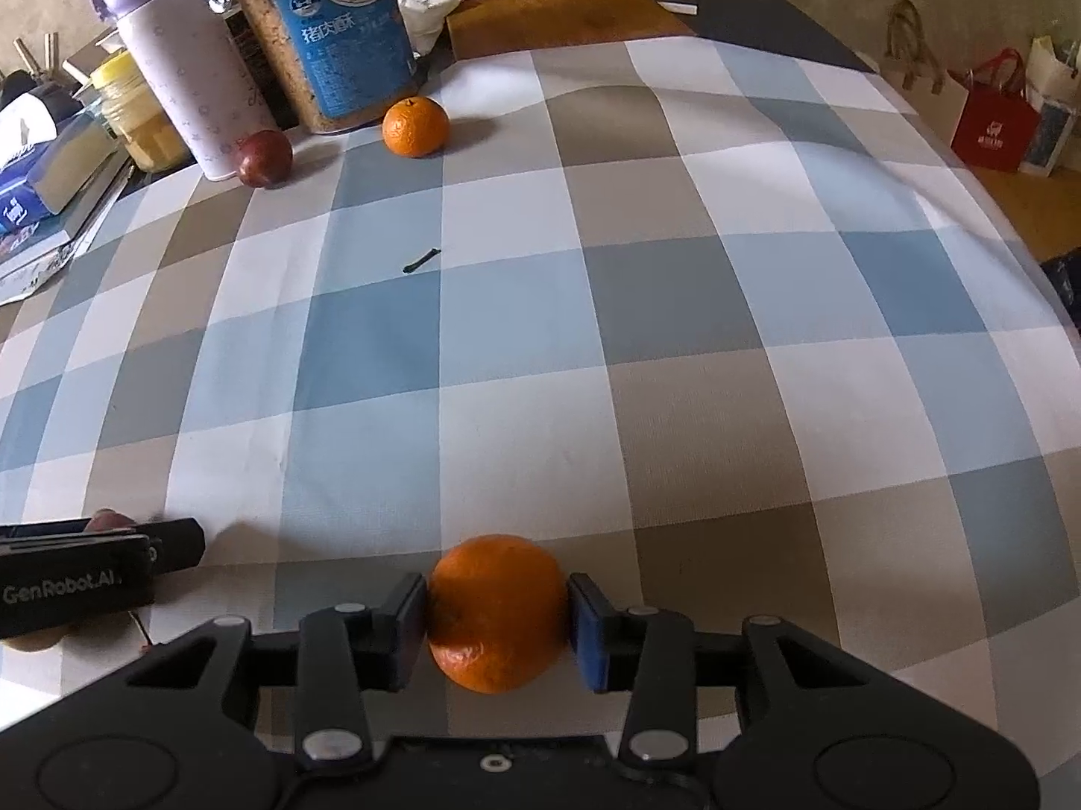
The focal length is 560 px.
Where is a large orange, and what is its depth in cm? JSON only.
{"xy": [495, 609], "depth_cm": 12.2}
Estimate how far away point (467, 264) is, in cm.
24.0
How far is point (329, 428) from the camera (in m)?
0.214
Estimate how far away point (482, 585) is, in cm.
12.4
